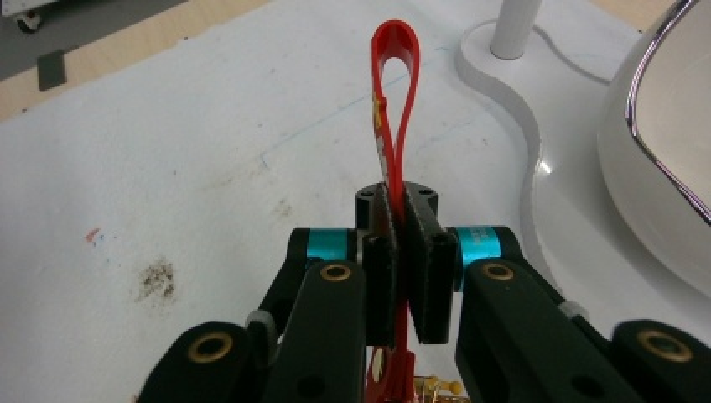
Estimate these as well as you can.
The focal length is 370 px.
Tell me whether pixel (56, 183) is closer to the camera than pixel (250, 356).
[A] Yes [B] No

[B] No

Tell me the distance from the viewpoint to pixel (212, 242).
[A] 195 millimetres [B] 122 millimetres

[A] 195 millimetres

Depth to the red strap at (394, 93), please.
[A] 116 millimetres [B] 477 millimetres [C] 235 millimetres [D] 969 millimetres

[C] 235 millimetres

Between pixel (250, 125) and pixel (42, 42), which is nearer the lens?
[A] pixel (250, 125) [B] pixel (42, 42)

[A] pixel (250, 125)

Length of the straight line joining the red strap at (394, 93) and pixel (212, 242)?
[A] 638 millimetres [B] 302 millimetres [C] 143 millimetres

[C] 143 millimetres

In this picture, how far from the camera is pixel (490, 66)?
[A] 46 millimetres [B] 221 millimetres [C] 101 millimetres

[B] 221 millimetres

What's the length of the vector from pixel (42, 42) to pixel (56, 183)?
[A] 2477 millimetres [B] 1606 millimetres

[B] 1606 millimetres

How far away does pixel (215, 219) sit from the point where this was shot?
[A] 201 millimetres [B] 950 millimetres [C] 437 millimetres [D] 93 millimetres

[A] 201 millimetres

